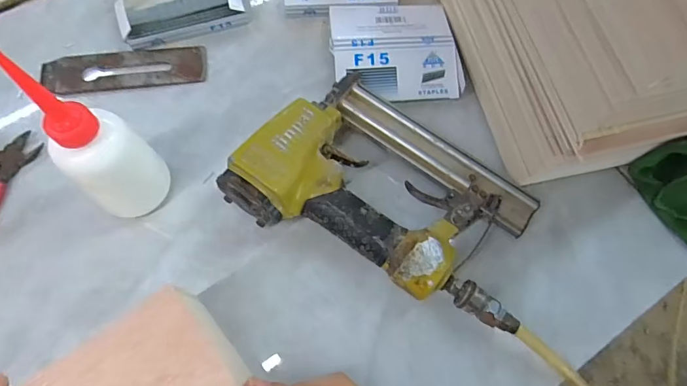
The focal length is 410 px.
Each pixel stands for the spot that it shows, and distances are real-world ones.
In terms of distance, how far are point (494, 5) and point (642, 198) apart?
22.9 cm

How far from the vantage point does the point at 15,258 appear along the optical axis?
35.0cm

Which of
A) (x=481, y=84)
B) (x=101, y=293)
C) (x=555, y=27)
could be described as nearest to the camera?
(x=555, y=27)

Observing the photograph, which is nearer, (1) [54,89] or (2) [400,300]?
(2) [400,300]

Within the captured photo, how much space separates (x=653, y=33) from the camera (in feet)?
0.748

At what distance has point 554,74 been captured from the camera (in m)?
0.306

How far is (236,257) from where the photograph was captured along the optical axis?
36.2cm

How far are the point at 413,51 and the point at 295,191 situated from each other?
19.7cm

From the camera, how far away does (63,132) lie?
0.268 metres

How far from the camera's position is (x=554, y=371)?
0.327m

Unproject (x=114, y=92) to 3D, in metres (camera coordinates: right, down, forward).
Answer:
(-0.228, -0.100, 0.412)

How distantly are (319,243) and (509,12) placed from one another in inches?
9.92

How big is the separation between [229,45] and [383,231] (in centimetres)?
26.3

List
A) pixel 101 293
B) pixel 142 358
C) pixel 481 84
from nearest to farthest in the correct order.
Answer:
pixel 142 358 → pixel 101 293 → pixel 481 84

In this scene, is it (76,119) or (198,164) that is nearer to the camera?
(76,119)

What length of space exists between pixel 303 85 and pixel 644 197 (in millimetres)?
349

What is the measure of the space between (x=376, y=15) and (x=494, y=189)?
220 millimetres

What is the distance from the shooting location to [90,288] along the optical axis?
0.350 meters

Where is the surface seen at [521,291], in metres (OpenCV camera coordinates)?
(0.152, 0.085, 0.355)

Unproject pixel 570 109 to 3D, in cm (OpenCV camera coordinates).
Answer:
(16.2, -6.0, 29.6)

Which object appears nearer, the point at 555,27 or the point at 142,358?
the point at 142,358

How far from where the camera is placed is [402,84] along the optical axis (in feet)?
1.354

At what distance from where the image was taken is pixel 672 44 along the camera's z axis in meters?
0.221
